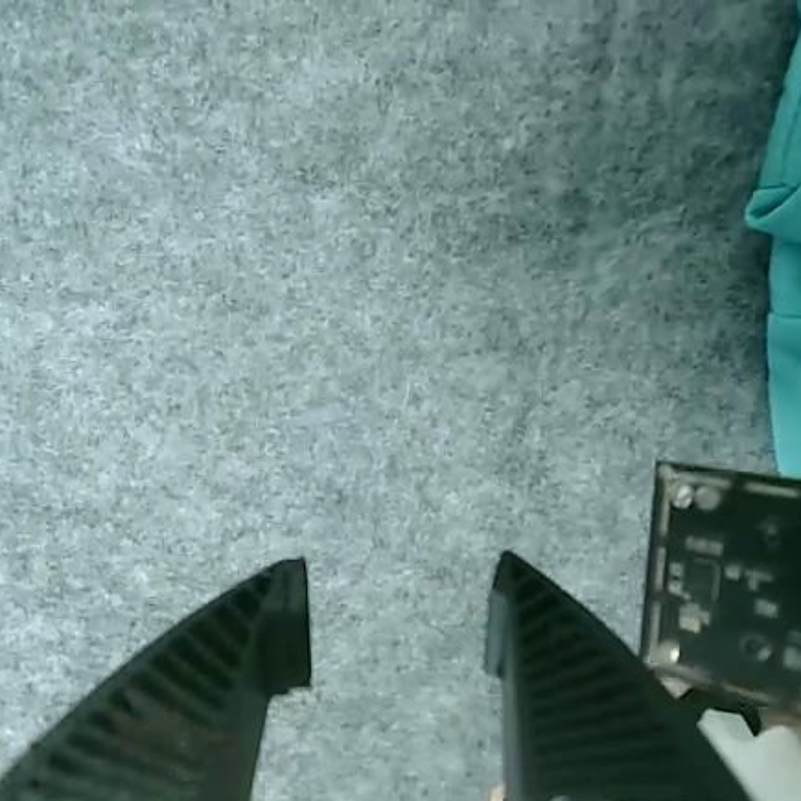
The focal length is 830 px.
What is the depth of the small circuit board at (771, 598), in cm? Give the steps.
Physical span ≈ 3.5 cm
Edges: (757, 704), (787, 480)
Apparent span = √((787 - 757)² + (704 - 480)²) = 226 px
Depth = focal length × physical span / apparent span = 830 × 3.5 / 226 = 12.9 cm
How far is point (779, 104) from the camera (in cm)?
16.9
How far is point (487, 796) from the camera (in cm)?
24.7
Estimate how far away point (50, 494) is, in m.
0.235
